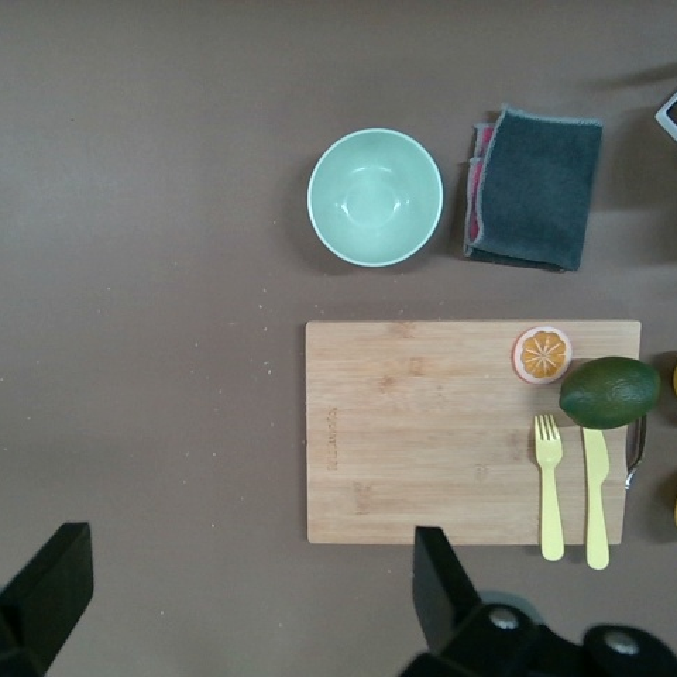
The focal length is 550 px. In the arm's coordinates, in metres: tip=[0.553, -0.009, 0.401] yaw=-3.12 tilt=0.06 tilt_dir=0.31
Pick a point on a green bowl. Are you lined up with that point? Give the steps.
Green bowl: pixel (377, 189)
Spot straight below the gripper: (302, 346)
Offset right in the image ≈ 0.073 m
Offset up in the image ≈ 0.154 m
Image right, in the arm's axes = (cos(yaw), sin(yaw)) = (cos(-3.12), sin(-3.12)) = (-1.000, -0.022)
Image up, in the arm's axes = (-sin(yaw), cos(yaw)) = (0.022, -1.000)
Move = offset right × image right + offset up × image up = 0.073 × (-1.000, -0.022) + 0.154 × (0.022, -1.000) = (-0.070, -0.156) m
Goal = tip + move = (0.553, -0.009) + (-0.070, -0.156) = (0.483, -0.165) m
Length of the move = √((-0.070)² + (-0.156)²) = 0.171 m
Lined up (within 0.02 m)? 0.171 ≥ 0.02, so no
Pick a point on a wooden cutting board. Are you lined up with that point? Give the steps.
Wooden cutting board: pixel (421, 409)
Spot straight below the gripper: (302, 346)
Offset right in the image ≈ 0.121 m
Offset up in the image ≈ -0.064 m
Image right, in the arm's axes = (cos(yaw), sin(yaw)) = (cos(-3.12), sin(-3.12)) = (-1.000, -0.022)
Image up, in the arm's axes = (-sin(yaw), cos(yaw)) = (0.022, -1.000)
Move = offset right × image right + offset up × image up = 0.121 × (-1.000, -0.022) + (-0.064) × (0.022, -1.000) = (-0.122, 0.061) m
Goal = tip + move = (0.553, -0.009) + (-0.122, 0.061) = (0.431, 0.052) m
Length of the move = √((-0.122)² + 0.061²) = 0.136 m
Lined up (within 0.02 m)? 0.136 ≥ 0.02, so no
